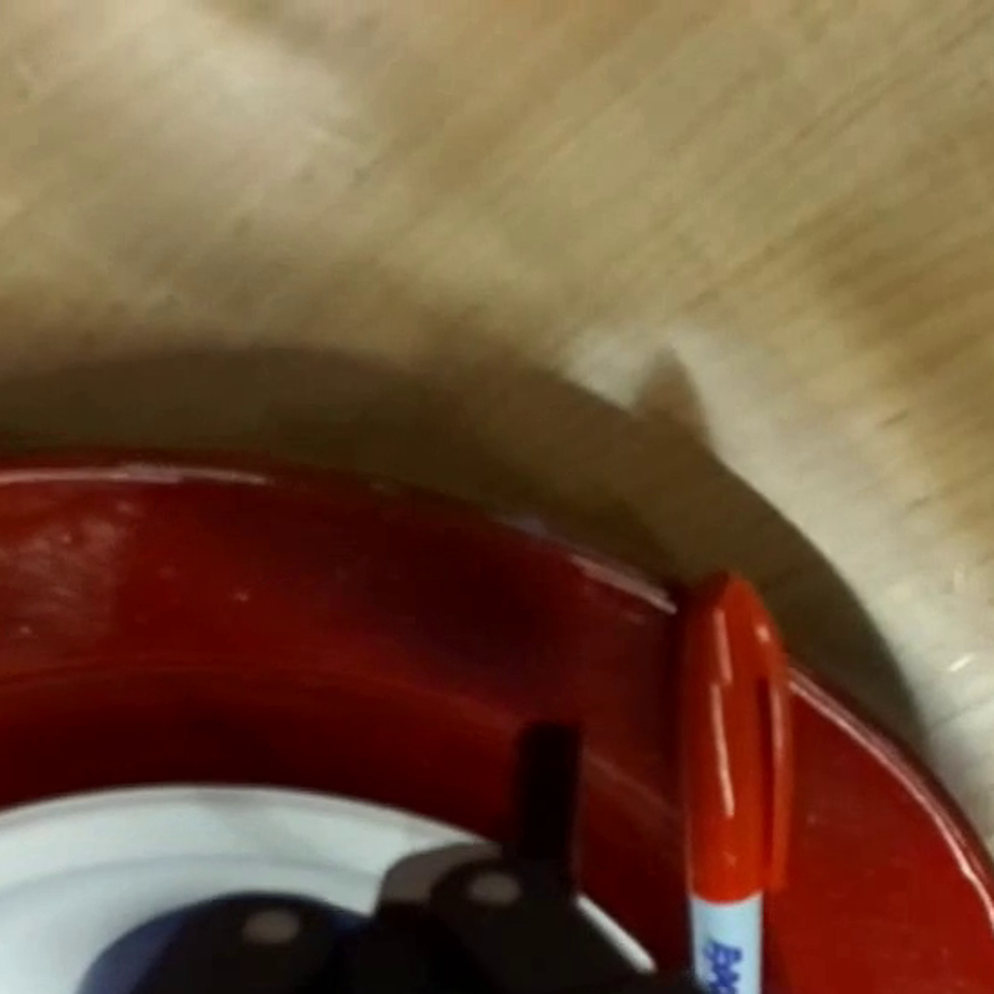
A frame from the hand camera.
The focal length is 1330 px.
The camera sees the red cap at (737, 742) at a depth of 6.5 in.
From the image, the width of the red cap at (737, 742) is estimated at 0.5 in.
The red plate at (2, 563) sits 6.0 in from the camera.
